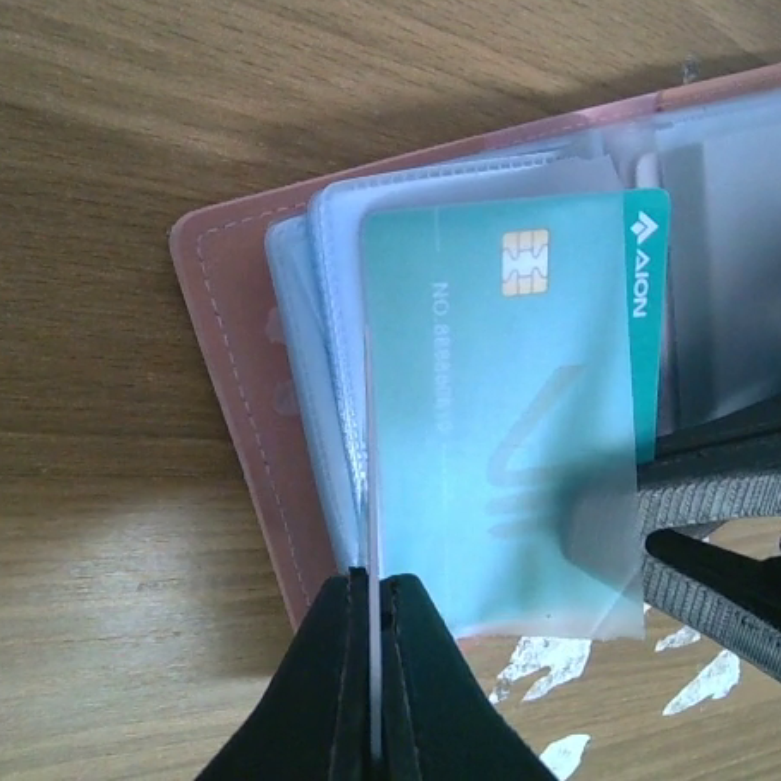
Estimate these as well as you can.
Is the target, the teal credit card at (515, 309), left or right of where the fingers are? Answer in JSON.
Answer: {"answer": "right"}
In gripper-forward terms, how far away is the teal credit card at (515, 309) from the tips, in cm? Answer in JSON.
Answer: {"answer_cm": 3.9}
